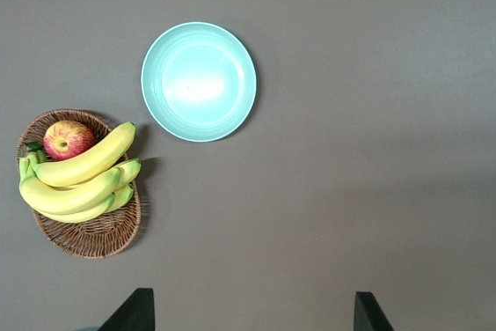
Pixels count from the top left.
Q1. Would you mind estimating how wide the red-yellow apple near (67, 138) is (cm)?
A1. 7.7 cm

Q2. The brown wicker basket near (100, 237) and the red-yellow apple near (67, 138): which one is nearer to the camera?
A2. the red-yellow apple

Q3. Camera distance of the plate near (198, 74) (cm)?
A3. 59.6 cm

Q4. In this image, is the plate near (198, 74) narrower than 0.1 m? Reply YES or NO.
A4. NO

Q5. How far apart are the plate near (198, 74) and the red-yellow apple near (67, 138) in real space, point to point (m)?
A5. 0.243 m

